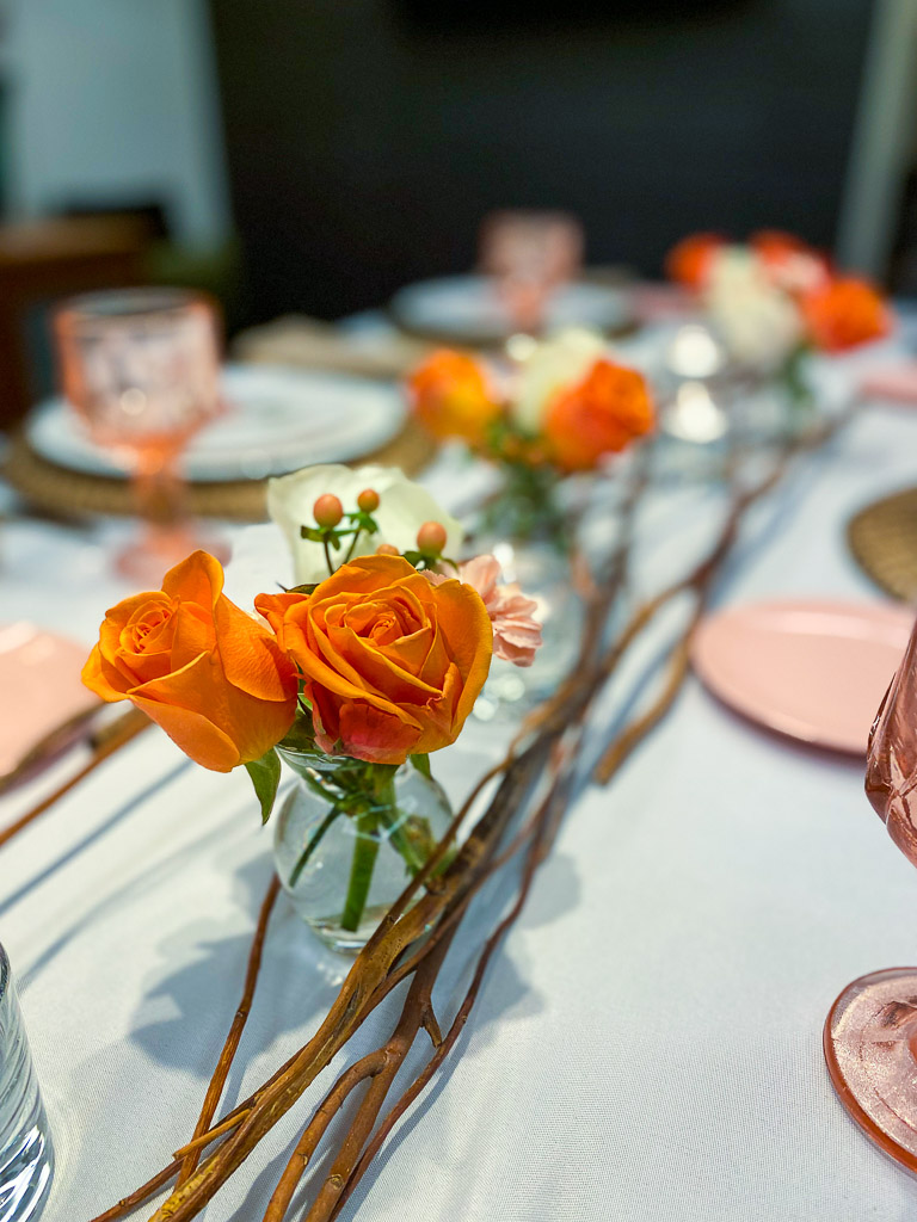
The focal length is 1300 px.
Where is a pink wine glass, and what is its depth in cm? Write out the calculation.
Position in the image: (146, 401)
Edge pixels: (131, 291), (160, 576)
Size in pixels = √((160 - 131)² + (576 - 291)²) = 286 px
True size ≈ 16.0 cm
Distance = focal length × true size / size in pixels = 1300 × 16.0 / 286 = 72.7 cm
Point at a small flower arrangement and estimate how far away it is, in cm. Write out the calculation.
Position in the image: (325, 658)
Edge pixels: (102, 698), (519, 592)
Size in pixels = √((519 - 102)² + (698 - 592)²) = 430 px
True size ≈ 12.1 cm
Distance = focal length × true size / size in pixels = 1300 × 12.1 / 430 = 36.6 cm
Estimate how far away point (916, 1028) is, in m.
0.403
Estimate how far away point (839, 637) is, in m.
0.606
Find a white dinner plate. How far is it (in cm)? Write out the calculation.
Position in the image: (250, 424)
Edge pixels: (34, 446), (404, 409)
Size in pixels = √((404 - 34)² + (446 - 409)²) = 372 px
True size ≈ 24.7 cm
Distance = focal length × true size / size in pixels = 1300 × 24.7 / 372 = 86.3 cm
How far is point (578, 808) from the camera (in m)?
0.520
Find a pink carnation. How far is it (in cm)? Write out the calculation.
Position in the image: (503, 610)
Edge pixels: (468, 560), (533, 660)
Size in pixels = √((533 - 468)² + (660 - 560)²) = 119 px
True size ≈ 3.7 cm
Distance = focal length × true size / size in pixels = 1300 × 3.7 / 119 = 40.4 cm
